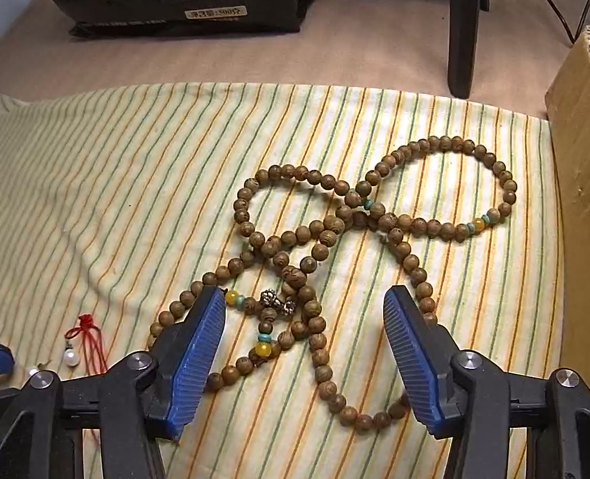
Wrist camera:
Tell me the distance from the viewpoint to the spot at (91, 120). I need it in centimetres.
19.4 cm.

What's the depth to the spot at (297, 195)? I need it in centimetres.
15.6 cm.

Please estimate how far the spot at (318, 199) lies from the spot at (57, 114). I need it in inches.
8.0 in.

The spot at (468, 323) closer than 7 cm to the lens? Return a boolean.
False

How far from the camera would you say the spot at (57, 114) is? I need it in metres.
0.202 m.

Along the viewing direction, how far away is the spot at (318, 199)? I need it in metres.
0.154 m.

